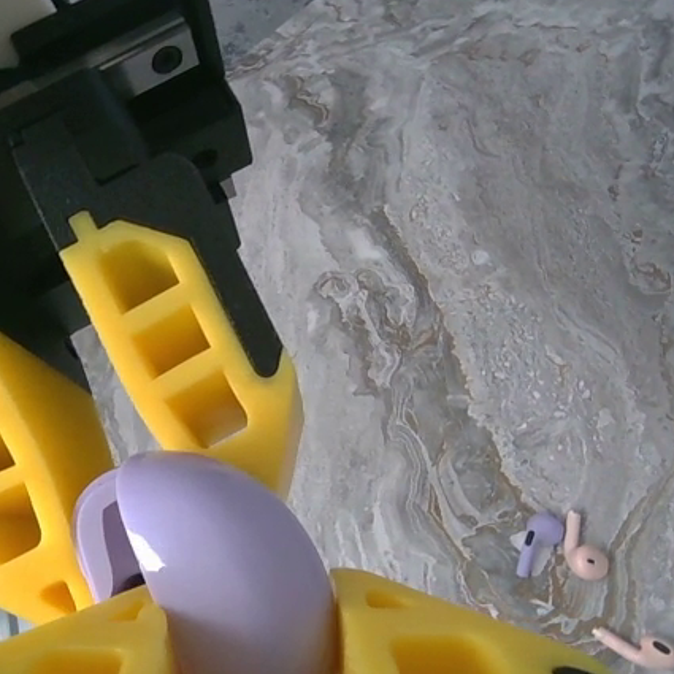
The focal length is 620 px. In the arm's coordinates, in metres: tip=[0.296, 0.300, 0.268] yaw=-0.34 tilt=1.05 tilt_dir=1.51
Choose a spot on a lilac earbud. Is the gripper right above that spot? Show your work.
Lilac earbud: pixel (544, 532)
Going straight down, the gripper lands at: (256, 604)
Gap right in the image ≈ 0.039 m
Gap up in the image ≈ 0.067 m
Image right, in the arm's axes = (cos(yaw), sin(yaw)) = (cos(-0.34), sin(-0.34)) = (0.943, -0.333)
Image up, in the arm's axes = (-sin(yaw), cos(yaw)) = (0.333, 0.943)
Move = gap right × image right + gap up × image up = 0.039 × (0.943, -0.333) + 0.067 × (0.333, 0.943) = (0.059, 0.050) m
Goal = tip + move = (0.296, 0.300) + (0.059, 0.050) = (0.355, 0.350) m
Distance to move = √(0.059² + 0.050²) = 0.077 m
Lined up (within 0.02 m)? 0.077 ≥ 0.02, so no
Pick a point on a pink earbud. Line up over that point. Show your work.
Pink earbud: pixel (654, 654)
Going straight down, the gripper lands at: (256, 604)
Gap right in the image ≈ 0.068 m
Gap up in the image ≈ 0.010 m, ignoring height (the point only appears below the landing spot because of the viewpoint)
Image right, in the arm's axes = (cos(yaw), sin(yaw)) = (cos(-0.34), sin(-0.34)) = (0.943, -0.333)
Image up, in the arm's axes = (-sin(yaw), cos(yaw)) = (0.333, 0.943)
Move = gap right × image right + gap up × image up = 0.068 × (0.943, -0.333) + 0.010 × (0.333, 0.943) = (0.067, -0.013) m
Goal = tip + move = (0.296, 0.300) + (0.067, -0.013) = (0.363, 0.287) m
Distance to move = √(0.067² + (-0.013)²) = 0.068 m
Already lined up (within 0.02 m)? 0.068 ≥ 0.02, so no
